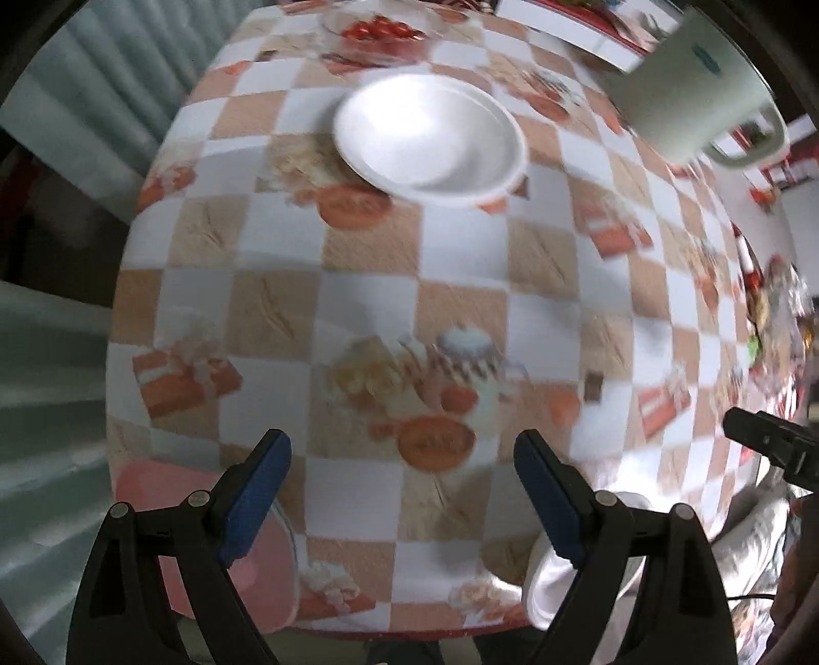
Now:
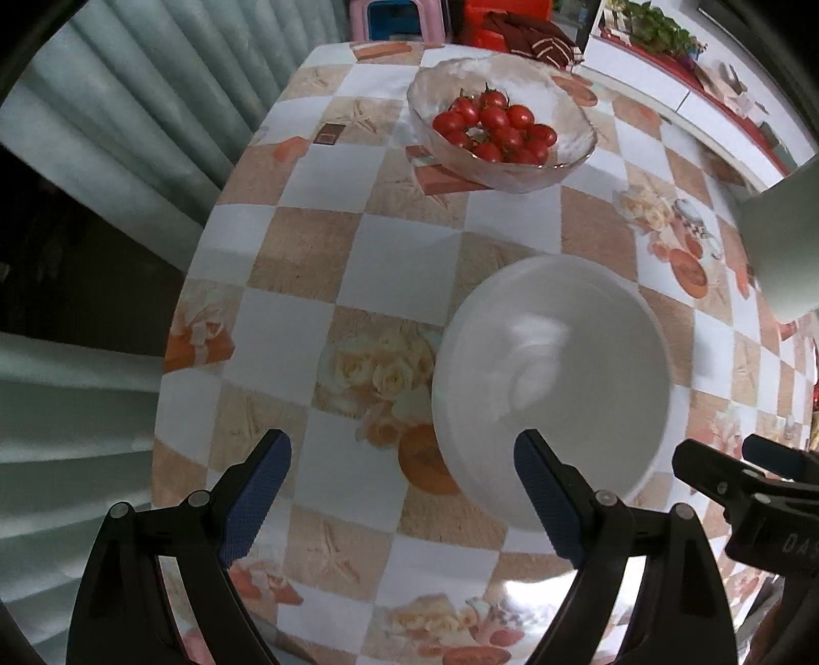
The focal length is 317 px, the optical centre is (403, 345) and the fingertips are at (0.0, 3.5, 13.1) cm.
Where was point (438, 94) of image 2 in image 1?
[342, 22]
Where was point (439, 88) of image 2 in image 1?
[343, 18]
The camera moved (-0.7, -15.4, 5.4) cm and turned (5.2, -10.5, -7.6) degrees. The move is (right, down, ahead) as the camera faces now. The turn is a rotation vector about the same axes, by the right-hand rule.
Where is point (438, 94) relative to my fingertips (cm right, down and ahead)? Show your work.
In image 1: (342, 22)
Lens distortion: too large to triangulate
Depth: about 19.8 cm
Right of the camera: about 2.9 cm
Down from the camera: about -20.7 cm
Offset = (right, down, depth) - fingertips = (2.9, -20.7, 19.8) - (0.0, 3.5, 13.1) = (2.9, -24.2, 6.7) cm
Would the fingertips close on that exact spot? no
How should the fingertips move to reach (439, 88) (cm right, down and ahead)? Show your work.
In image 1: (343, 18)
Lens distortion: too large to triangulate
Depth: about 19.4 cm
Right of the camera: about 3.0 cm
Down from the camera: about -21.1 cm
Offset = (right, down, depth) - fingertips = (3.0, -21.1, 19.4) - (0.0, 3.5, 13.1) = (3.0, -24.6, 6.3) cm
Would the fingertips close on that exact spot? no
